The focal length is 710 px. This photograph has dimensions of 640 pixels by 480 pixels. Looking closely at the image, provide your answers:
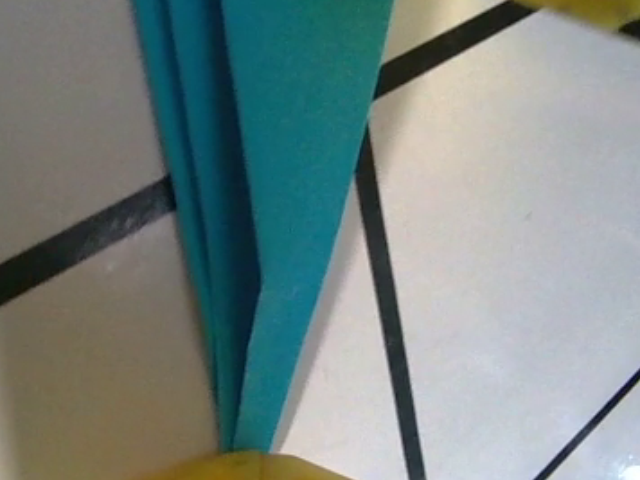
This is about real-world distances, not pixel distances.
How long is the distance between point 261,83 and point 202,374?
0.035 meters

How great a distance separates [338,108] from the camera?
8.3cm

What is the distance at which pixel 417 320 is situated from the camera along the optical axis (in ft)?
0.367

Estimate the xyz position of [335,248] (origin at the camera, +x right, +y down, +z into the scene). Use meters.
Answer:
(0.002, 0.001, 0.095)

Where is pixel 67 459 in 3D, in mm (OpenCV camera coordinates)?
(-28, 24, 75)

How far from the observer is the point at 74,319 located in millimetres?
71

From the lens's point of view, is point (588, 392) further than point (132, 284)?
Yes

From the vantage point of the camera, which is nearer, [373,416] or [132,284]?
[132,284]

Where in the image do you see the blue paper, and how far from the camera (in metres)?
[272,103], 0.077 metres

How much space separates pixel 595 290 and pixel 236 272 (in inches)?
3.73

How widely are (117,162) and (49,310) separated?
16 mm

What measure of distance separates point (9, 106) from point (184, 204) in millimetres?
21

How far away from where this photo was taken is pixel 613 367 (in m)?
0.167

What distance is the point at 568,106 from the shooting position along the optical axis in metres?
0.124

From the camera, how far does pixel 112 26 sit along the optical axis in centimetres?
6.5

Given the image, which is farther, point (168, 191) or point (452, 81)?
point (452, 81)

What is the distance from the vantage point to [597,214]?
0.464 ft

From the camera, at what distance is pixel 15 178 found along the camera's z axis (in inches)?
2.48
